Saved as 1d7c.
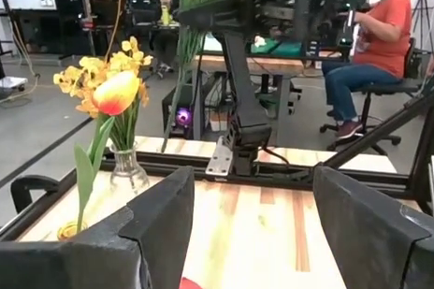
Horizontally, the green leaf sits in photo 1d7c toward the left.
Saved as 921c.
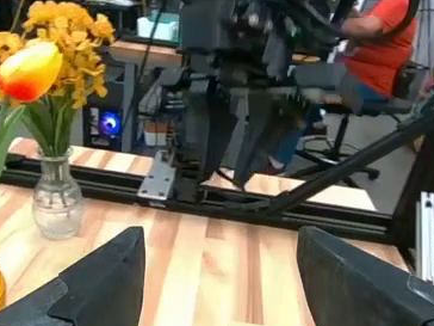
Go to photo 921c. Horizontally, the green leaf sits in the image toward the left.
